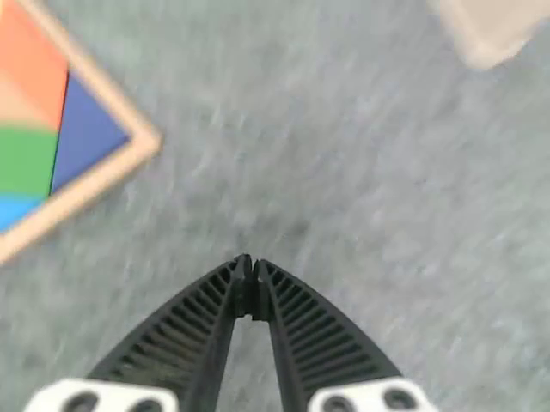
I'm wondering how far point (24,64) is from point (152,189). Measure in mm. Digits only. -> 98
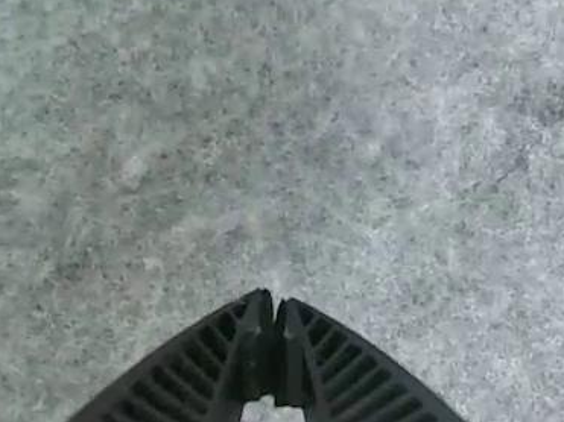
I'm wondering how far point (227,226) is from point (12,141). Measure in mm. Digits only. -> 57
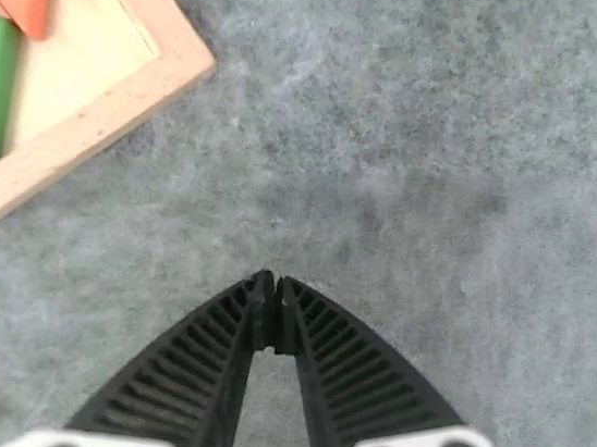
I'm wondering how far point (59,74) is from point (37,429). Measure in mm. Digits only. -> 98
